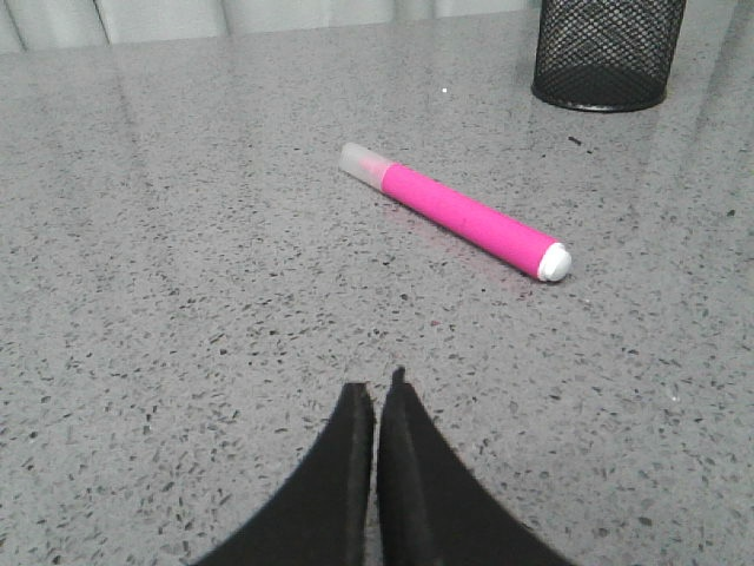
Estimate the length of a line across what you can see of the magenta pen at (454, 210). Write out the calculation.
Real span ≈ 1.6 cm
Edge pixels: (446, 229), (462, 195)
Span in the image = √((462 - 446)² + (229 - 195)²) = 38 px
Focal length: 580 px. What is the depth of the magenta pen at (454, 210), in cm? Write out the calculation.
Depth = focal length · real span / span in the image = 580 · 1.6 / 38 = 24.4 cm
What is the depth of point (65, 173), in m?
0.317
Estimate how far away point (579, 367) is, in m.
0.182
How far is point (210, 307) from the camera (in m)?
0.216
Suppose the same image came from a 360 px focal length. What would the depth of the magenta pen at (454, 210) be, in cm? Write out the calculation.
Depth = focal length · real span / span in the image = 360 · 1.6 / 38 = 15.2 cm
